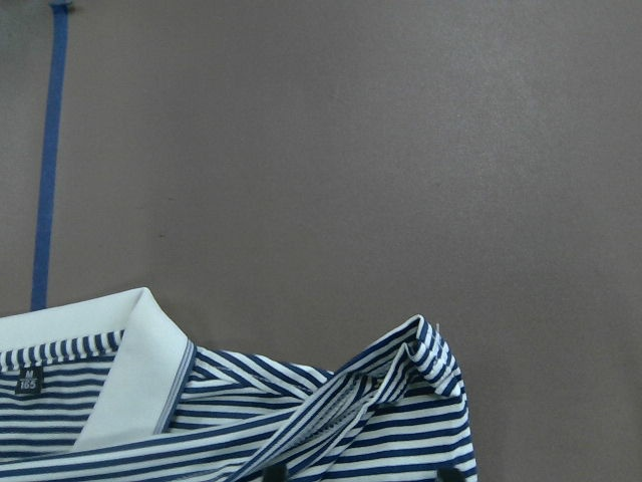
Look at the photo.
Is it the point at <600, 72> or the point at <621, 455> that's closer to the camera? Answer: the point at <621, 455>
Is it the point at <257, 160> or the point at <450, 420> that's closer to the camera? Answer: the point at <450, 420>
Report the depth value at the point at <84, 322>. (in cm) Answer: 24.7 centimetres
